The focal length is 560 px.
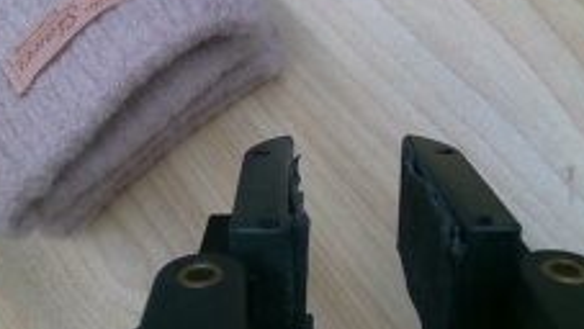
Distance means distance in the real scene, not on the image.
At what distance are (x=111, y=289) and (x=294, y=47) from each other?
81 mm

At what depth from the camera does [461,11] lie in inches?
6.21

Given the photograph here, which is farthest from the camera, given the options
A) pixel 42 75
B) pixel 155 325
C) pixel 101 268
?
pixel 101 268

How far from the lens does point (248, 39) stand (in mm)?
130

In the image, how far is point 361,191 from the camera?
149 millimetres

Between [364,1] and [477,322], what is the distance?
0.351 feet

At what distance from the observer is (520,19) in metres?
0.16

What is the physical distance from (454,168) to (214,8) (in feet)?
0.20

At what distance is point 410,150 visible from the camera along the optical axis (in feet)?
0.33

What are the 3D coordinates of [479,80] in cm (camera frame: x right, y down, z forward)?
(5.2, -2.3, 15.4)

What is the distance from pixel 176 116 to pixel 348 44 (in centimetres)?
5.3

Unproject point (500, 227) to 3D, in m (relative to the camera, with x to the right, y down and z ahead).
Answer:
(0.027, 0.008, 0.073)

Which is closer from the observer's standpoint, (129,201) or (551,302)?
(551,302)

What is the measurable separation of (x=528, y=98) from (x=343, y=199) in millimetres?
59

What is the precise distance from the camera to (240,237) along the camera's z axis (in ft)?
0.24

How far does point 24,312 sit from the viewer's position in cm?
14.4

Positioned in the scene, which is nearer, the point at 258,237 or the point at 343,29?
the point at 258,237

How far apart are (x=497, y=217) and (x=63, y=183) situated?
0.295 feet

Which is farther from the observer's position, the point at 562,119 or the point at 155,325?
the point at 562,119

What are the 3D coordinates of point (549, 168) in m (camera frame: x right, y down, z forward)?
(0.070, 0.001, 0.150)

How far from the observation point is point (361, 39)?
15.6 centimetres

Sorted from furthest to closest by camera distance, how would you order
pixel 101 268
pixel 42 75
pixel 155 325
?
1. pixel 101 268
2. pixel 42 75
3. pixel 155 325

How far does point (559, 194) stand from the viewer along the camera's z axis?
14.9 cm
